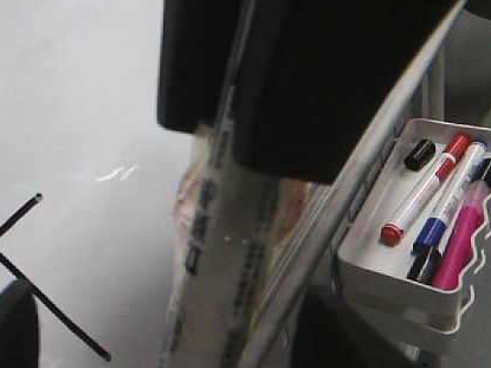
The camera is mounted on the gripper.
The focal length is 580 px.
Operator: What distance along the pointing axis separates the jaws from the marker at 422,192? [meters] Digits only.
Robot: 0.344
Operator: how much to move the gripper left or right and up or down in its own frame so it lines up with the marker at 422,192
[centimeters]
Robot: 21.6 right, then 12.5 down
